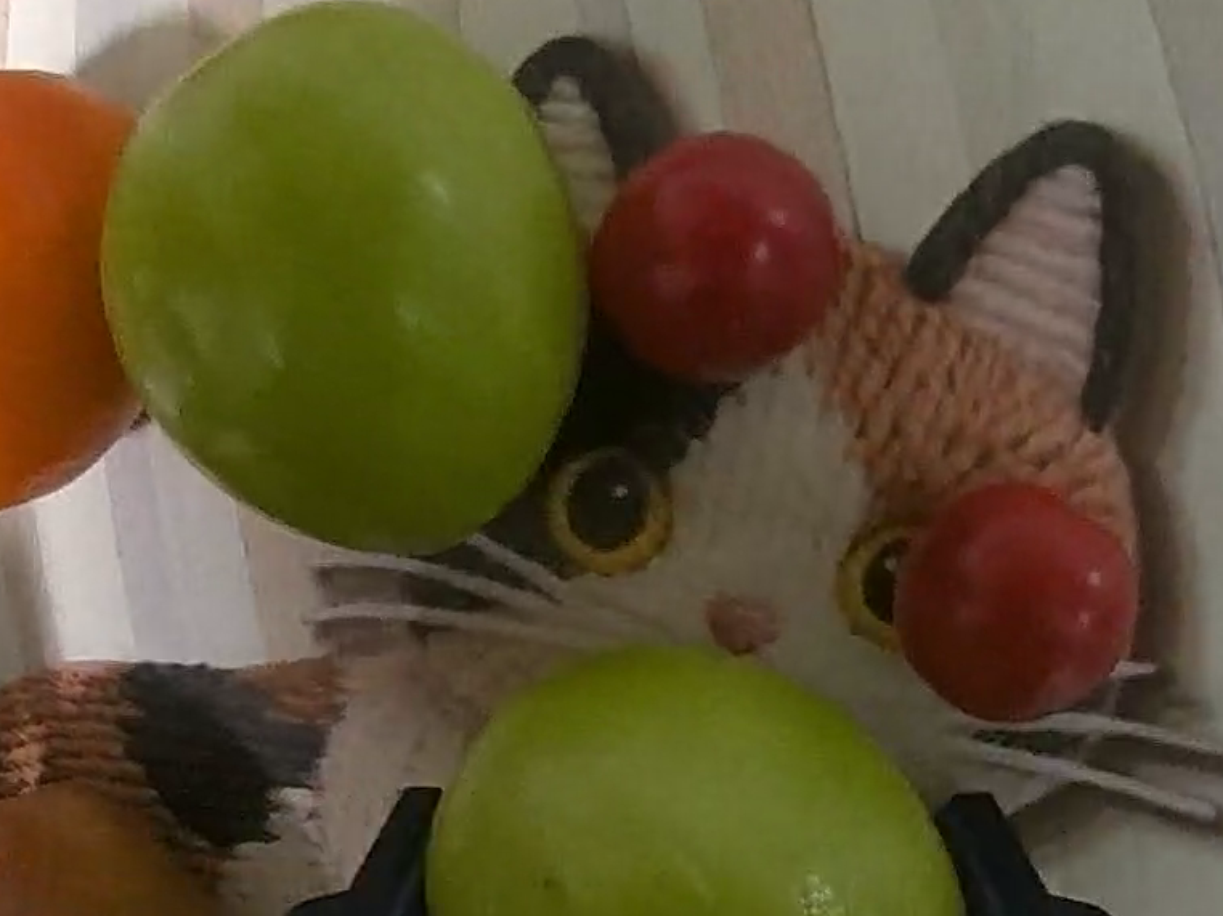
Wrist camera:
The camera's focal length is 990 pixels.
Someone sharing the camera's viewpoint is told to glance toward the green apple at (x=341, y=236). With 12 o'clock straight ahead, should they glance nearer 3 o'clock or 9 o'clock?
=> 9 o'clock.
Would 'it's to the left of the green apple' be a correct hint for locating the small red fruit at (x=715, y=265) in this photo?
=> No.
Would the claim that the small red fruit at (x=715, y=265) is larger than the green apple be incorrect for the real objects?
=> Yes.
